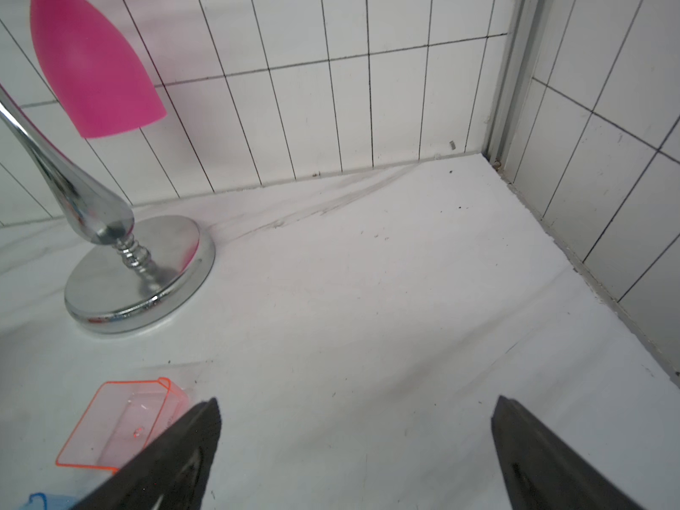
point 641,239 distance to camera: 25.0 cm
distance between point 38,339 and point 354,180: 38.9 cm
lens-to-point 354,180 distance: 43.3 cm
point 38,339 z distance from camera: 29.0 cm
